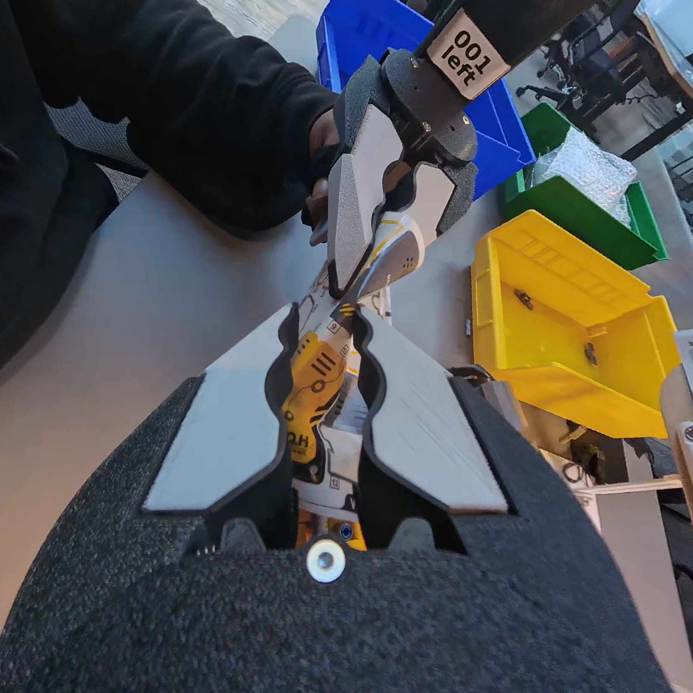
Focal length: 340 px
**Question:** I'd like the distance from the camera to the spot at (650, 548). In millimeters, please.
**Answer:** 460 mm or so.

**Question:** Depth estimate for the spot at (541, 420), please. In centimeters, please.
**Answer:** The spot at (541, 420) sits about 45.0 cm away.

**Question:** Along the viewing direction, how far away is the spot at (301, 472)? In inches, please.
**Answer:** 5.0 in.

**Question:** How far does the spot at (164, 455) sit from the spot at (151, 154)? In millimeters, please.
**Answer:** Close to 339 mm.

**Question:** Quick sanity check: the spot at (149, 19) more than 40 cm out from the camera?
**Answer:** nope

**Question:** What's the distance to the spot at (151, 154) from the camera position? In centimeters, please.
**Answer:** Around 30.3 cm.

